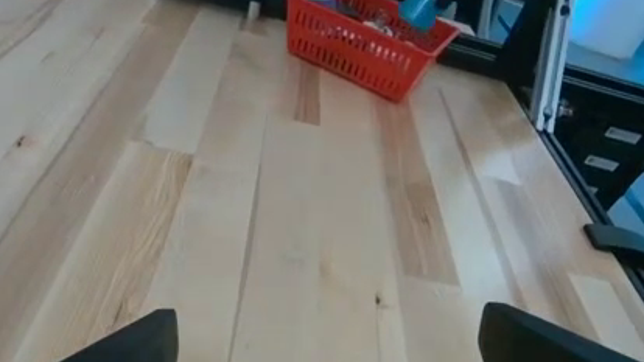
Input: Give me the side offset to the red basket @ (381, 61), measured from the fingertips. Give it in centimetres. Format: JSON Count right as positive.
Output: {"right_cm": 7.2}
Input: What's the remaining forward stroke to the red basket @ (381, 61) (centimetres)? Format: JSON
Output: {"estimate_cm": 38.8}
